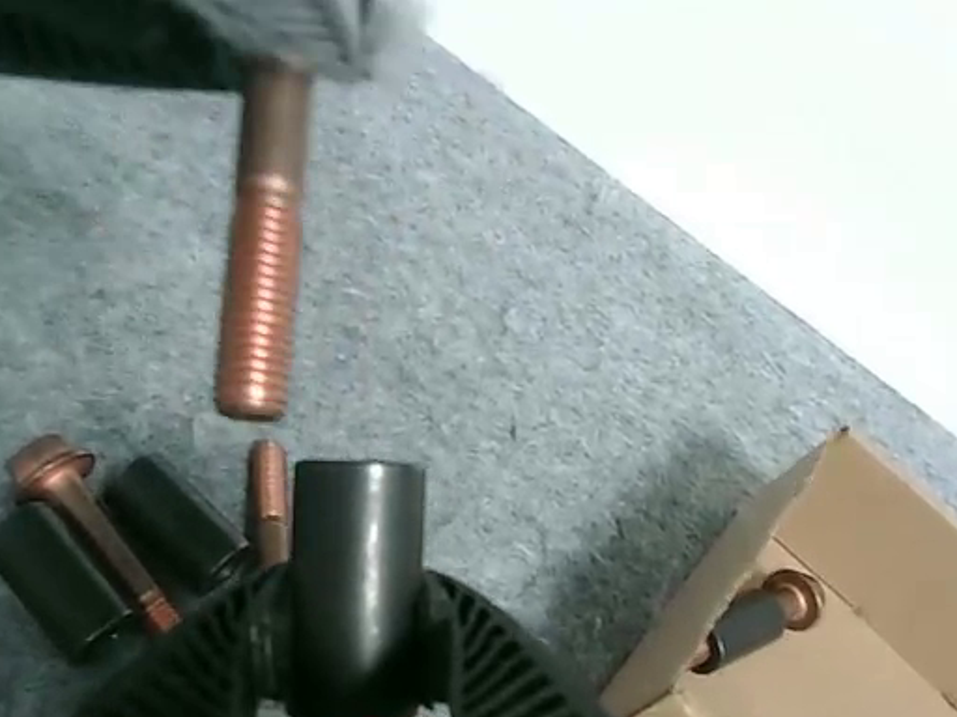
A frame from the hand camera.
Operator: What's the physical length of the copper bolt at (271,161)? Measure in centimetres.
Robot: 4.4
